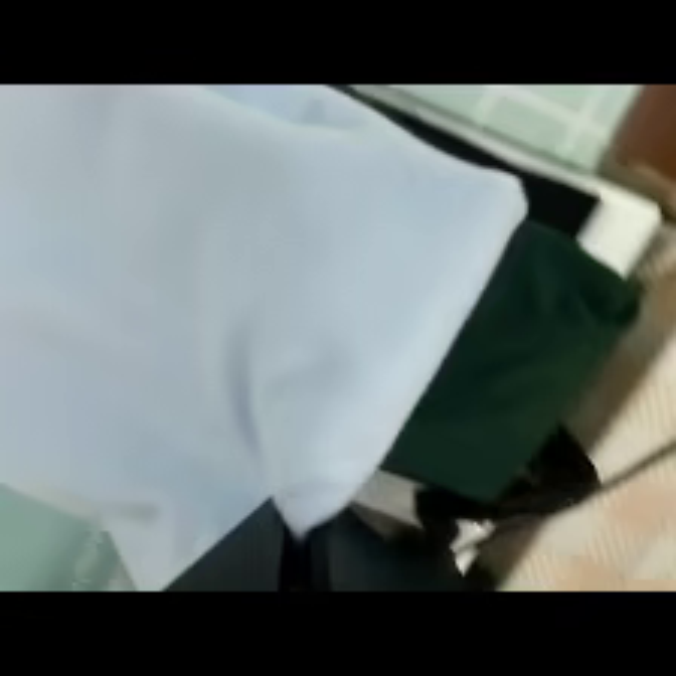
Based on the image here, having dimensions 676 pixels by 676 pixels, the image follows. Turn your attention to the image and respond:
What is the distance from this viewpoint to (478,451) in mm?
443

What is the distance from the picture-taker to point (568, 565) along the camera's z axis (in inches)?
19.85

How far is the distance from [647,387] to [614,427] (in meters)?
0.033

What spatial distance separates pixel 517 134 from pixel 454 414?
0.170 m

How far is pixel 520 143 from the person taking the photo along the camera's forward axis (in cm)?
40.4

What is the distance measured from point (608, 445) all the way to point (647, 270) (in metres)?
0.120

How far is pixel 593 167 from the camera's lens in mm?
410

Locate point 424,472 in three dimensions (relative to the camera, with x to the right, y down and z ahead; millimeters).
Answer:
(85, 63, 449)

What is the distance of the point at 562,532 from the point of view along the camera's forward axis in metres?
0.494

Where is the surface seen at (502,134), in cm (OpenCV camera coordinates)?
(12.1, -14.0, 40.2)

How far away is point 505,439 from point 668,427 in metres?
0.120

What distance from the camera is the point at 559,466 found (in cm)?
46.8

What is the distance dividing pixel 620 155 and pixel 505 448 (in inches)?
7.39

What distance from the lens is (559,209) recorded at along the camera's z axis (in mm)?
414

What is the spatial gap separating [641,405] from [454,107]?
0.232 m

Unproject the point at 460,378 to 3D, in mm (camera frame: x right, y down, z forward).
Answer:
(103, 2, 425)

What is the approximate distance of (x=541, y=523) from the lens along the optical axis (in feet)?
1.614

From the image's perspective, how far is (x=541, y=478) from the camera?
1.540ft
